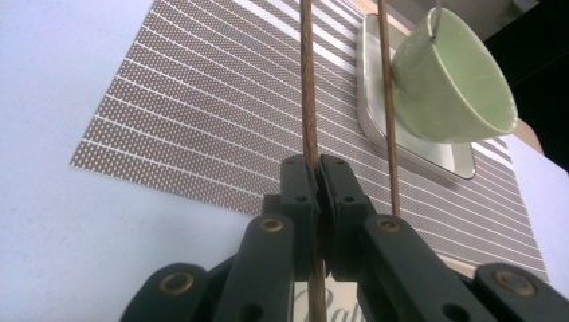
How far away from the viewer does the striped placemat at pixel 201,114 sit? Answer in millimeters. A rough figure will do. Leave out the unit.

167

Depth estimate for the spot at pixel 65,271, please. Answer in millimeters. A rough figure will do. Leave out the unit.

110

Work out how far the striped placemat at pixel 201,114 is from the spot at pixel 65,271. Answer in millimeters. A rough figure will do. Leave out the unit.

96

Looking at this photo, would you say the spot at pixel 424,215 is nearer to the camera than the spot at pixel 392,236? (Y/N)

N.

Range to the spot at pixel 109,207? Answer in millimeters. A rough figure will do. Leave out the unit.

126

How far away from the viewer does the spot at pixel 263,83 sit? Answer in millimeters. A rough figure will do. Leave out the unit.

202

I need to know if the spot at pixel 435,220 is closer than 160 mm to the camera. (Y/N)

N.

